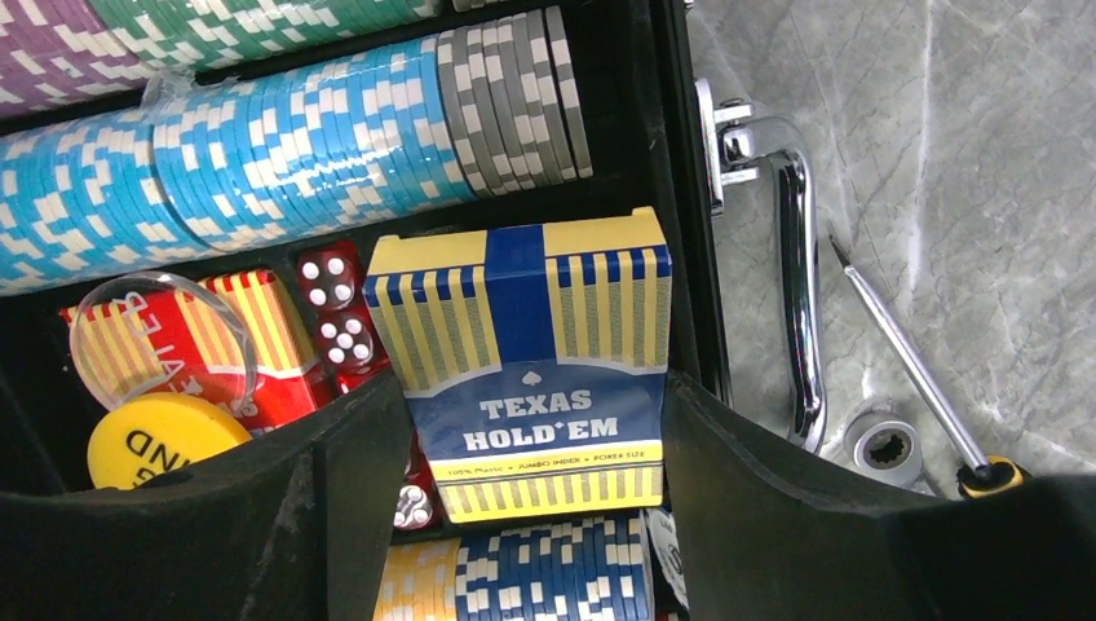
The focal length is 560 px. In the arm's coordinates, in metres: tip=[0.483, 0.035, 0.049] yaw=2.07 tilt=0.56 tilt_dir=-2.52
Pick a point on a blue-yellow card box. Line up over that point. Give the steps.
Blue-yellow card box: pixel (518, 311)
Where the gripper would land: (536, 378)
Offset right in the image ≈ 0.000 m
Offset up in the image ≈ 0.026 m
Image right, in the arm's axes = (cos(yaw), sin(yaw)) = (cos(2.07), sin(2.07)) = (-0.479, 0.878)
Image up, in the arm's axes = (-sin(yaw), cos(yaw)) = (-0.878, -0.479)
Move = offset right · image right + offset up · image up = 0.000 · (-0.479, 0.878) + 0.026 · (-0.878, -0.479) = (-0.023, -0.012) m
Target = tip + move = (0.483, 0.035) + (-0.023, -0.012) = (0.460, 0.023) m
Length of the move = √((-0.023)² + (-0.012)²) = 0.026 m
Lined up to begin with (within 0.02 m)? 0.026 ≥ 0.02, so no
